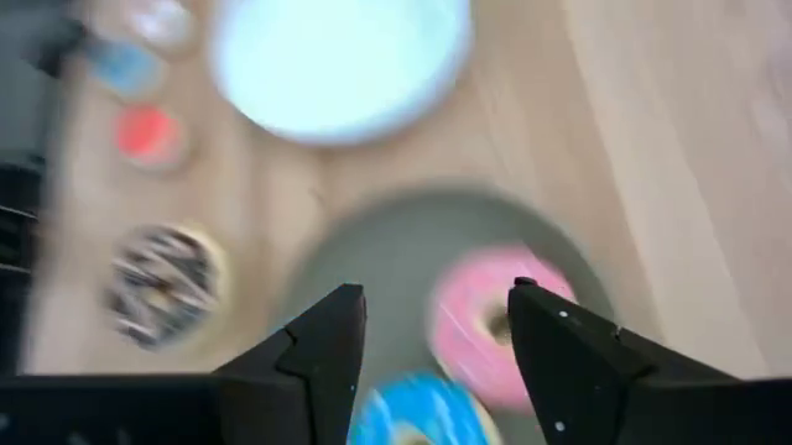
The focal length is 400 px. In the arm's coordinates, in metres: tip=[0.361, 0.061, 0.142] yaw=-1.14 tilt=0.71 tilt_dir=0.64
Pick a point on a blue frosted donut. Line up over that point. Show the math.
Blue frosted donut: at (422, 409)
Going straight down, the gripper lands at: (456, 326)
Gap right in the image ≈ -0.019 m
Gap up in the image ≈ -0.041 m
Image right, in the arm's axes = (cos(yaw), sin(yaw)) = (cos(-1.14), sin(-1.14)) = (0.418, -0.909)
Image up, in the arm's axes = (-sin(yaw), cos(yaw)) = (0.909, 0.418)
Move = gap right · image right + gap up · image up = -0.019 · (0.418, -0.909) + (-0.041) · (0.909, 0.418) = (-0.045, 0.000) m
Target = tip + move = (0.361, 0.061) + (-0.045, 0.000) = (0.316, 0.061) m
Distance to move = √((-0.045)² + 0.000²) = 0.045 m
Lined up already (within 0.02 m)? 0.045 ≥ 0.02, so no
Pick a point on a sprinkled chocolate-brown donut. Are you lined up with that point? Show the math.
Sprinkled chocolate-brown donut: at (166, 289)
Going straight down, the gripper lands at: (456, 326)
Gap right in the image ≈ -0.179 m
Gap up in the image ≈ 0.025 m
Image right, in the arm's axes = (cos(yaw), sin(yaw)) = (cos(-1.14), sin(-1.14)) = (0.418, -0.909)
Image up, in the arm's axes = (-sin(yaw), cos(yaw)) = (0.909, 0.418)
Move = gap right · image right + gap up · image up = -0.179 · (0.418, -0.909) + 0.025 · (0.909, 0.418) = (-0.052, 0.173) m
Target = tip + move = (0.361, 0.061) + (-0.052, 0.173) = (0.309, 0.234) m
Distance to move = √((-0.052)² + 0.173²) = 0.181 m
Lined up (within 0.02 m)? 0.181 ≥ 0.02, so no
